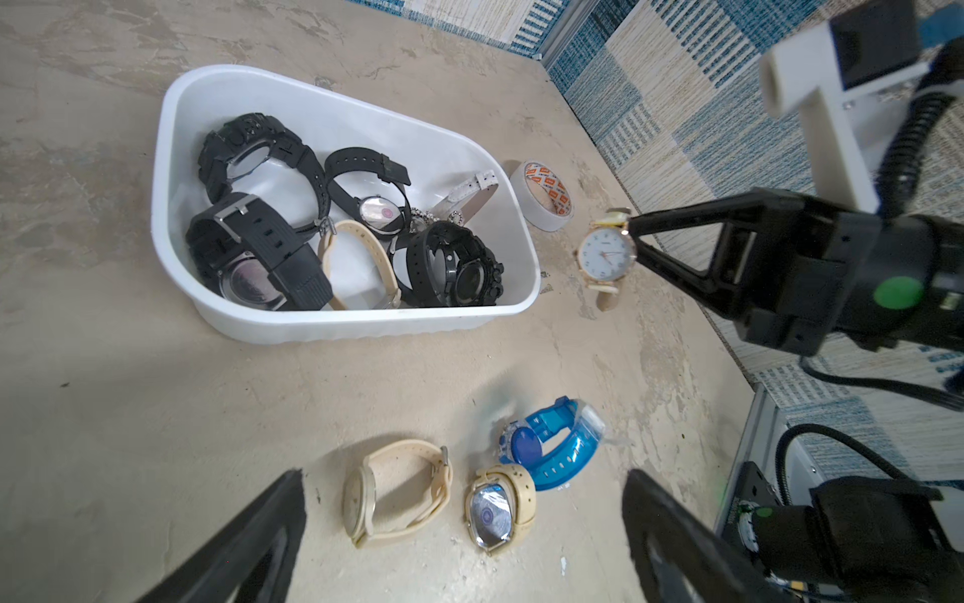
forward gap from the jaw tips along the gripper's pointing direction to the cream watch at (500,501) (centimeters): 7.2
fingers-to-white storage box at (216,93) vertical offset, tool frame (centimeters): up by 9.6
TCP correction for the cream watch at (500,501) (centimeters): right by 2.2 and down by 11.8
